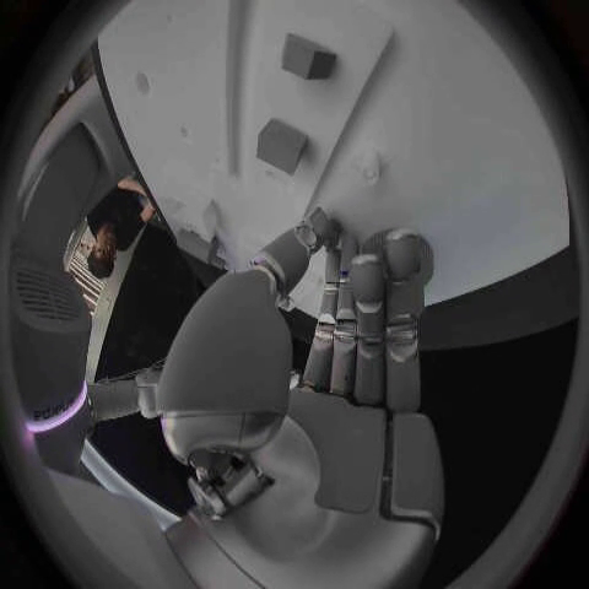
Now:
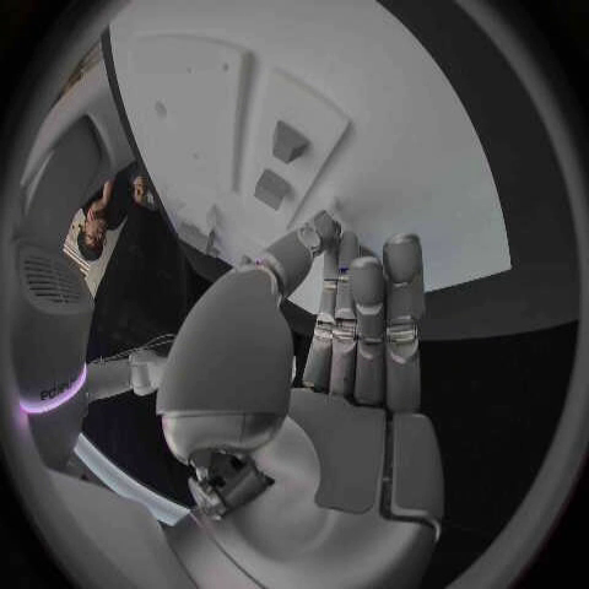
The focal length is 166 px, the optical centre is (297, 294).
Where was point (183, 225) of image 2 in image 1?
[182, 231]
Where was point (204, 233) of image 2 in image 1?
[204, 239]
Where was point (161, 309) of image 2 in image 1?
[174, 328]
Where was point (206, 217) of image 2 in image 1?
[204, 218]
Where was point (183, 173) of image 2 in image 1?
[173, 162]
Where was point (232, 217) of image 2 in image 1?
[235, 214]
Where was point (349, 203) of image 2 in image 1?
[395, 163]
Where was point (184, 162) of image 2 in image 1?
[172, 146]
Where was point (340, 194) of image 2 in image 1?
[383, 150]
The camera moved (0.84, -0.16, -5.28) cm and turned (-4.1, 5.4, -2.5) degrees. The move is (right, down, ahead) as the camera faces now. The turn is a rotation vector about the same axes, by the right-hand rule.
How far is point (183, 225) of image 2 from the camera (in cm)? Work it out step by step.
Match in image 1: (182, 231)
Lens distortion: too large to triangulate
Depth by eye ≈ 23.5 cm
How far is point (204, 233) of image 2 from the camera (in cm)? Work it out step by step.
Match in image 1: (204, 239)
Lens distortion: too large to triangulate
Depth by eye ≈ 24.6 cm
